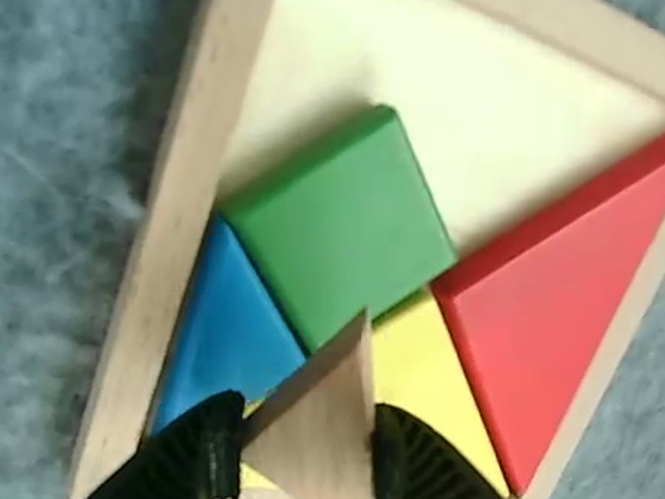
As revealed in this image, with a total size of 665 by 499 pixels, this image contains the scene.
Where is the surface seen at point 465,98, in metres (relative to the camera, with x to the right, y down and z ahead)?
(0.026, -0.029, 0.133)

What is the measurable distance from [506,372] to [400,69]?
7.5cm

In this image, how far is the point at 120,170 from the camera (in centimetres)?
11.4

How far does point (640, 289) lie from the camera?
0.163 meters

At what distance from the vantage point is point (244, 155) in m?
0.119

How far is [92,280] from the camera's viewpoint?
0.389 ft

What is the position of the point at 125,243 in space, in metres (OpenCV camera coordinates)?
(-0.036, -0.001, 0.119)

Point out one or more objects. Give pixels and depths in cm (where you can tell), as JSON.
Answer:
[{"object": "small plain wood triangle", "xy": [321, 435]}, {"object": "light blue triangle", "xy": [217, 331], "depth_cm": 12.2}, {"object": "green square", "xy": [342, 222], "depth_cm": 12.4}, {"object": "square wooden tray", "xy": [193, 174], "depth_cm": 11.2}, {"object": "big red triangle", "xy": [554, 307], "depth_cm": 15.7}]

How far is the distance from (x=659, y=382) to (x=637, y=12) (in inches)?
4.32

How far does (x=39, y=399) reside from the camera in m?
0.122

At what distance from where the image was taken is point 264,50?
0.114 meters

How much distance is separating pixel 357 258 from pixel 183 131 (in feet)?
0.131

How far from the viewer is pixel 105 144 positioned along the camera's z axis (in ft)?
0.366

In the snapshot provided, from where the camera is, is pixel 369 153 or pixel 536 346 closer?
pixel 369 153

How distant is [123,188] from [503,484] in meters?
0.122

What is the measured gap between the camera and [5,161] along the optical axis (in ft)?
0.348

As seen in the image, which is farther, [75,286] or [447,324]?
[447,324]

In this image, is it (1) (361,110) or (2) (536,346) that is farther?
(2) (536,346)
